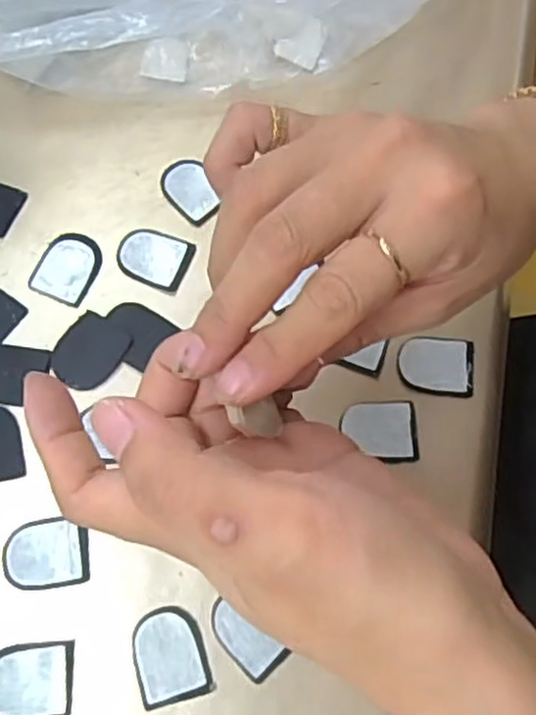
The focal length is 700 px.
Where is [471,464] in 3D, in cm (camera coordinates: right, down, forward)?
(8.9, 4.6, 31.5)

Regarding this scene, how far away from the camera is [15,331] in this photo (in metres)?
0.32

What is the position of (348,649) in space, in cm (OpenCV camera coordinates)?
(1.7, 6.4, 16.0)

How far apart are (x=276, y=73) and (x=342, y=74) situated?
0.04 m

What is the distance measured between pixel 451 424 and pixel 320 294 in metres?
0.15

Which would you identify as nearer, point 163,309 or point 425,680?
point 425,680

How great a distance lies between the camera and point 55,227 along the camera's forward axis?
33.3 cm

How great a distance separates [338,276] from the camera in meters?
0.19

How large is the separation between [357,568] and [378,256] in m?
0.08

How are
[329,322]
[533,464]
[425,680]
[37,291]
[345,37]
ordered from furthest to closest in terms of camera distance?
[533,464] → [345,37] → [37,291] → [329,322] → [425,680]

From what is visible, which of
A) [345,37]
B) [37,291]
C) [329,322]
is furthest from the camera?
[345,37]

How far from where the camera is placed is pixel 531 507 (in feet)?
1.35

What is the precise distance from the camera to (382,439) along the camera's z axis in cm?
31.2

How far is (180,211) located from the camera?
1.118 ft

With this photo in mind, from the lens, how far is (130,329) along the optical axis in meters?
0.32

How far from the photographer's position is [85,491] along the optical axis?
0.19 meters

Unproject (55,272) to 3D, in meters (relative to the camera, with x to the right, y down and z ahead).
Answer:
(-0.101, -0.041, 0.325)

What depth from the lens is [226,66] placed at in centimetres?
35.8

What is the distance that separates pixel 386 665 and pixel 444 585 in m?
0.02

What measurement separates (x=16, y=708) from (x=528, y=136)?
286 mm

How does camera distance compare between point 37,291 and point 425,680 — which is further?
point 37,291

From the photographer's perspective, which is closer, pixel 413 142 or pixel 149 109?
pixel 413 142
